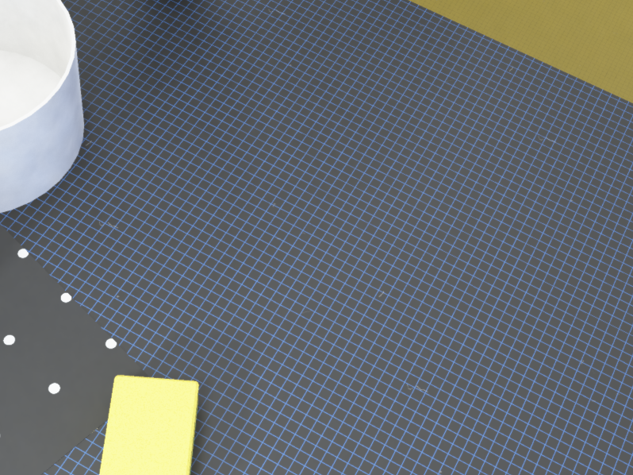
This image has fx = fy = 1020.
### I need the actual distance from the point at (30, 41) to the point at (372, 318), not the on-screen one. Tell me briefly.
I'd say 420 mm.

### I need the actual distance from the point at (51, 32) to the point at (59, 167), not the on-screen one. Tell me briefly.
I'd say 129 mm.

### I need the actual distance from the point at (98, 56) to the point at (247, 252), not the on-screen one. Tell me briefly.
I'd say 264 mm.

